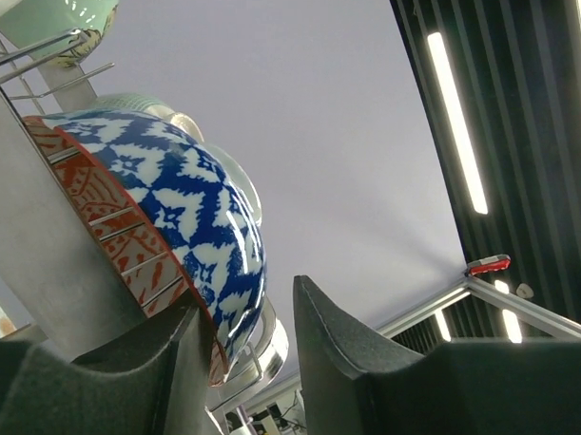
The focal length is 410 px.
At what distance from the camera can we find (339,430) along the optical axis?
0.225ft

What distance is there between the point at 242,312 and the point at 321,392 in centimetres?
4.4

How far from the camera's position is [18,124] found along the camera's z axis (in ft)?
0.35

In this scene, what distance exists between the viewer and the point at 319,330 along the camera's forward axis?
0.09 m

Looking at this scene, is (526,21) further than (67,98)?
Yes

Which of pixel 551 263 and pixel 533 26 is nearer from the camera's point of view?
pixel 533 26

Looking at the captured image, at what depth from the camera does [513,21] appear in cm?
195.8

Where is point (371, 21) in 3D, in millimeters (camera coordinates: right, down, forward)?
(158, -390, 829)

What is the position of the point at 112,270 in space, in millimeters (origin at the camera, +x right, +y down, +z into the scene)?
(-58, 17, 129)

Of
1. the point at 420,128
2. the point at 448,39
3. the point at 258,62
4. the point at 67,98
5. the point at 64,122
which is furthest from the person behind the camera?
the point at 448,39

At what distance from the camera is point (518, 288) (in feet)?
9.28

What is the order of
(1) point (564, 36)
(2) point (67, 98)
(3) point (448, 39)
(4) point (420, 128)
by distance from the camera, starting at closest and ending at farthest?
(2) point (67, 98) < (4) point (420, 128) < (1) point (564, 36) < (3) point (448, 39)

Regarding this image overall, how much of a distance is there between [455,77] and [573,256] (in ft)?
3.88

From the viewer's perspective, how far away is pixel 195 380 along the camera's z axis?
9.9cm

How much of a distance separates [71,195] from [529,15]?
228.7 centimetres

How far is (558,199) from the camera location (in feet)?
7.14

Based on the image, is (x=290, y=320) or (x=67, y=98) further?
(x=290, y=320)

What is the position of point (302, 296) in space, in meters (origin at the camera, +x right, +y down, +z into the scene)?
(0.003, 0.023, 0.118)

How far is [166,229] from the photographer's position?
102 millimetres

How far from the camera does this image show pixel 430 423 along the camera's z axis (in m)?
0.04

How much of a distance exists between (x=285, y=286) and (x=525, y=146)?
1866 millimetres

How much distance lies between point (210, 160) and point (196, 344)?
56 millimetres

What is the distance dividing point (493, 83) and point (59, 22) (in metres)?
2.43
